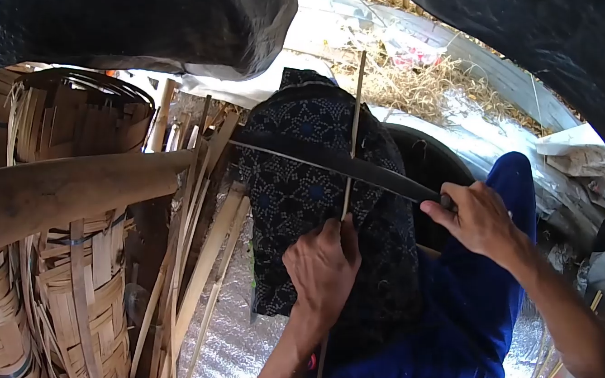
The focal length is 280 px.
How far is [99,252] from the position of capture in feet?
1.35

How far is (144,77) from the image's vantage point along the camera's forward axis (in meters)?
1.15

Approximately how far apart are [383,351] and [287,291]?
5.78 inches

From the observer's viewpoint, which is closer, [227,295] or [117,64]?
[227,295]

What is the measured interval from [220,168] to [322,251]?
0.29 m

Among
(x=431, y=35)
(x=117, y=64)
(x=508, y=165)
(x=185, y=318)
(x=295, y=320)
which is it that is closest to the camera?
(x=295, y=320)

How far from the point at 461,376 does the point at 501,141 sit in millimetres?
926

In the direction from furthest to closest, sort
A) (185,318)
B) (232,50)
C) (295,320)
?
(232,50)
(185,318)
(295,320)

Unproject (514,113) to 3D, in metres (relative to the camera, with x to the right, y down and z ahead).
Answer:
(0.854, -0.324, 0.859)

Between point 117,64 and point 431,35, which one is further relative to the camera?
point 431,35

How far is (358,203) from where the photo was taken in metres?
0.34

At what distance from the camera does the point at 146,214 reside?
0.59 metres

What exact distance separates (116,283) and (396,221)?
0.58 metres

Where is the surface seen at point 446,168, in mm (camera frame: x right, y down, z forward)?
(336, -52, 590)

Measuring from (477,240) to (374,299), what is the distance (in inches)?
5.87

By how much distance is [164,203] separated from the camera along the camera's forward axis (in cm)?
57.0

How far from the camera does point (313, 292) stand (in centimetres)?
29.3

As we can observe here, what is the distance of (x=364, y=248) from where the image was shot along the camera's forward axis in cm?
32.4

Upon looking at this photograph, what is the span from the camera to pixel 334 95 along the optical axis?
14.59 inches

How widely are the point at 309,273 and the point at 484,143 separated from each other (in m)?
0.88

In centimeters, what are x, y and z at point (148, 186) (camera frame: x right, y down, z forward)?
(-24.9, -0.6, 39.9)

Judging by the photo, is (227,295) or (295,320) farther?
(227,295)

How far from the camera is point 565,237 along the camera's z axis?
2.396ft
